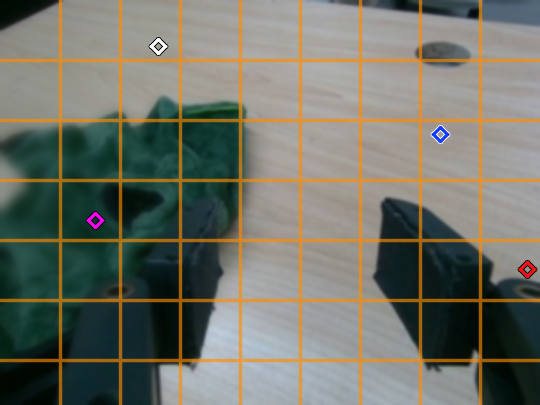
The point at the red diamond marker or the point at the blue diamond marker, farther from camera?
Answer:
The point at the blue diamond marker.
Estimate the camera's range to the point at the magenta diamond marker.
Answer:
8.5 in.
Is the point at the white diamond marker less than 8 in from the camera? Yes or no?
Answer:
No.
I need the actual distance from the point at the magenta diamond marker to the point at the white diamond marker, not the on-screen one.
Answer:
11.0 in.
